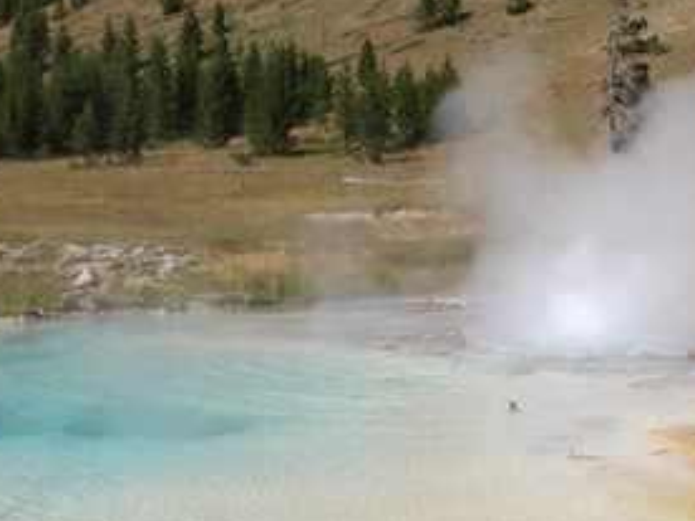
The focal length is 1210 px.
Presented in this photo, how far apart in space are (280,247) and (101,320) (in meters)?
7.93

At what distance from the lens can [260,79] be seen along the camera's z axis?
75341mm

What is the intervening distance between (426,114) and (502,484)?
175 ft

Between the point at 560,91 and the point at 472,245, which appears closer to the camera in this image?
the point at 472,245

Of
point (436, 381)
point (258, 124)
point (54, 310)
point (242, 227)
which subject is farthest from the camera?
point (258, 124)

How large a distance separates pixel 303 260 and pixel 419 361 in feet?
46.8

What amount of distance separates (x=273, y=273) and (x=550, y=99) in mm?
35510

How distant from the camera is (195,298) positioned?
35486mm

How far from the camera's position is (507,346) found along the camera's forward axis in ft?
86.1

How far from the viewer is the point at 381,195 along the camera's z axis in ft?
168

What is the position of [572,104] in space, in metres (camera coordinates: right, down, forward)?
(12.50, -8.65, 66.25)

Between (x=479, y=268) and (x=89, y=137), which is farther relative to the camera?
(x=89, y=137)

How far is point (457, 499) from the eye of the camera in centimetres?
1449

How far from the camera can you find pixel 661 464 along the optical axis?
15882 mm

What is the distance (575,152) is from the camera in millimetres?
50811

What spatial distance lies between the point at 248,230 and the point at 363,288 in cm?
625

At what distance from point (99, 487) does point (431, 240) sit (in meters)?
26.2

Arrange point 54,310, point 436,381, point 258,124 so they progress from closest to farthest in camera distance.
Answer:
point 436,381
point 54,310
point 258,124

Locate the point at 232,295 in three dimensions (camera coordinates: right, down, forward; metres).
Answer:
(-3.32, 1.01, 35.59)

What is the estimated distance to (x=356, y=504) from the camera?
14378mm

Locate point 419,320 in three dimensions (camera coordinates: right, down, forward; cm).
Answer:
(185, 154, 3116)

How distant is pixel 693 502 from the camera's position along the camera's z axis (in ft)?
46.1

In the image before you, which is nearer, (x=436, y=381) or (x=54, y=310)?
(x=436, y=381)
